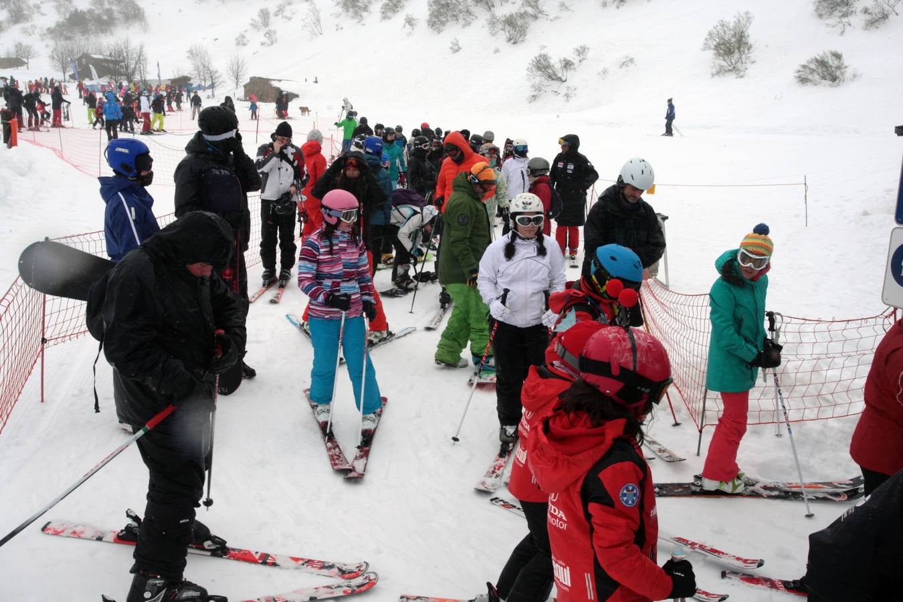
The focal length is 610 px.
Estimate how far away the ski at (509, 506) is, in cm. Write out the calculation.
Edges: (489, 499), (524, 515)
Physical size: about 26.5 cm
Size in pixels = sqrt((524 - 489)^2 + (515 - 499)^2) = 38 px
Depth = focal length * physical size / size in pixels = 610 * 26.5 / 38 = 425.4 cm
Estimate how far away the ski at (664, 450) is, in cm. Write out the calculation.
Edges: (643, 437), (682, 461)
Physical size: about 37.6 cm
Size in pixels = sqrt((682 - 643)^2 + (461 - 437)^2) = 46 px
Depth = focal length * physical size / size in pixels = 610 * 37.6 / 46 = 498.6 cm
